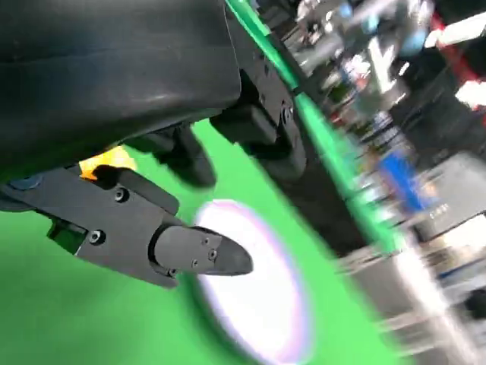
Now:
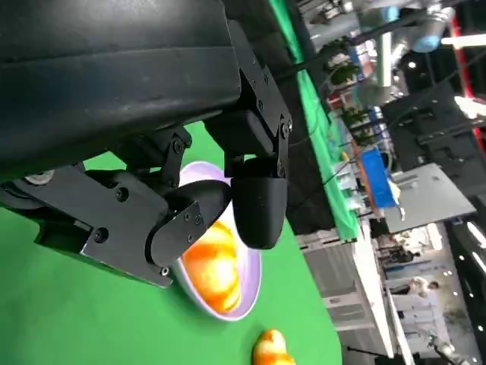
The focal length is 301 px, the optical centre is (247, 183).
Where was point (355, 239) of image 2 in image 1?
[397, 251]
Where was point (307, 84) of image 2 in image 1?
[309, 104]
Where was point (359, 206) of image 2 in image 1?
[392, 215]
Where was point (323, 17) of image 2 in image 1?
[307, 43]
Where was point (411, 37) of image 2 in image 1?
[398, 38]
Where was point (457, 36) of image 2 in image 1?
[441, 28]
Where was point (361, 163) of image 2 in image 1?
[382, 170]
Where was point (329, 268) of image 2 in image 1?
[378, 288]
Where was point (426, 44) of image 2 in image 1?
[414, 42]
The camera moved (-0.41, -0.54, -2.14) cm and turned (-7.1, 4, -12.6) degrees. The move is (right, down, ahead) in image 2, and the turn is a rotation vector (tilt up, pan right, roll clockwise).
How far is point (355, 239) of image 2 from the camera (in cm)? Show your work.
Same point in image 1: (397, 251)
Lens distortion: small
Without the rotation = (397, 251) rotated by (7.1, -4, 12.6) degrees = (355, 238)
Shift in y = 238 - 239 = -1 px, too small to triangulate
Depth ≈ 119.3 cm
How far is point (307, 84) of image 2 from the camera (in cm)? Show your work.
Same point in image 1: (309, 104)
Lens distortion: small
Without the rotation = (309, 104) rotated by (7.1, -4, 12.6) degrees = (310, 78)
Shift in y = 78 - 84 = -6 px, too small to triangulate
Depth ≈ 113.7 cm
